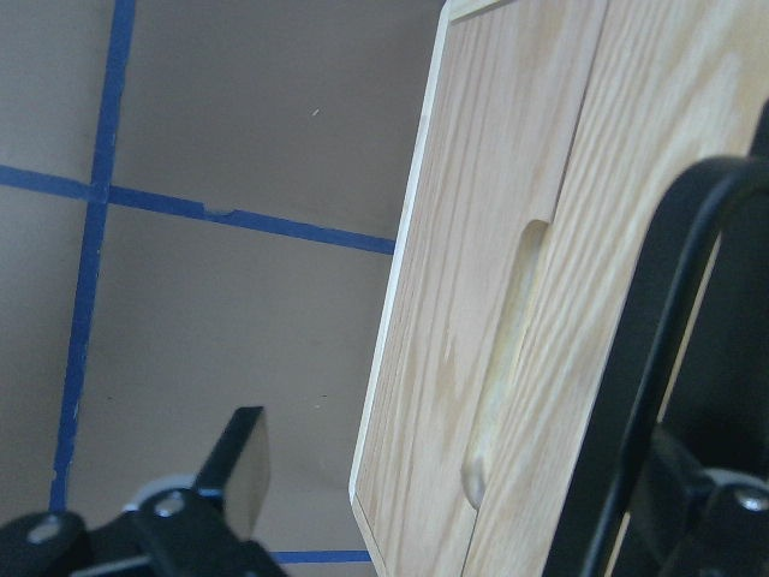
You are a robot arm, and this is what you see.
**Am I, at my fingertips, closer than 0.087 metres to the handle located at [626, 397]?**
yes

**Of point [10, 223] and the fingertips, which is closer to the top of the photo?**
point [10, 223]

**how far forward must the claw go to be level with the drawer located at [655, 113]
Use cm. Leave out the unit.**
2.9

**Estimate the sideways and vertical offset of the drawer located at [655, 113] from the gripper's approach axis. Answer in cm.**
right 6.6 and up 8.7

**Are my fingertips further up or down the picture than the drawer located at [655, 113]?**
down

